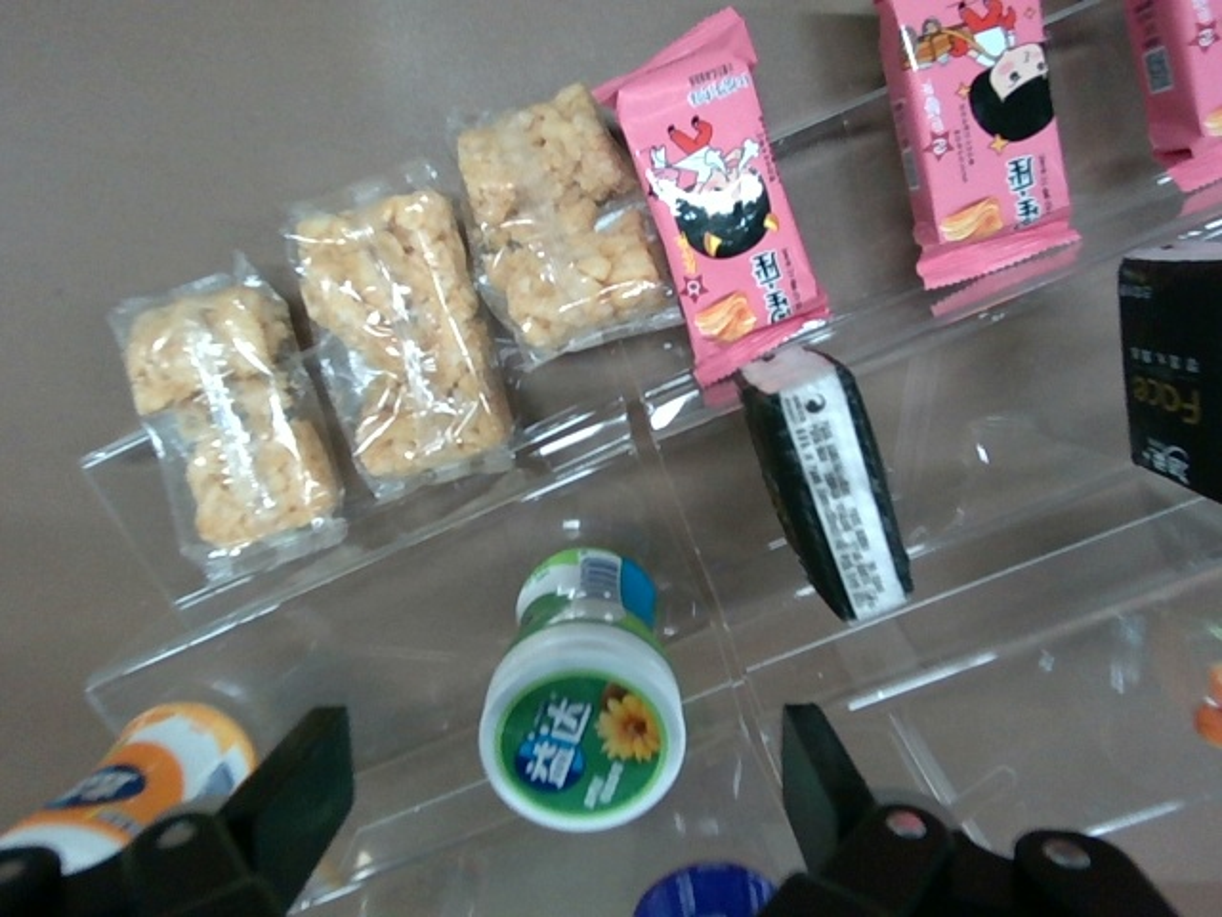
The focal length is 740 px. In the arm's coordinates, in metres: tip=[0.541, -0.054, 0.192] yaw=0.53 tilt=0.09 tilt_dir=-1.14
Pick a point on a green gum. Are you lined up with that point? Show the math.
Green gum: at (583, 711)
Where the gripper would land: (585, 621)
Offset right in the image ≈ 0.000 m
Offset up in the image ≈ -0.020 m
Image right, in the arm's axes = (cos(yaw), sin(yaw)) = (cos(0.53), sin(0.53)) = (0.863, 0.506)
Image up, in the arm's axes = (-sin(yaw), cos(yaw)) = (-0.506, 0.863)
Move = offset right · image right + offset up · image up = 0.000 · (0.863, 0.506) + (-0.020) · (-0.506, 0.863) = (0.010, -0.017) m
Target = tip + move = (0.541, -0.054) + (0.010, -0.017) = (0.551, -0.071) m
Distance to move = √(0.010² + (-0.017)²) = 0.01972 m
Lined up (within 0.02 m)? 0.01972 < 0.02, so yes
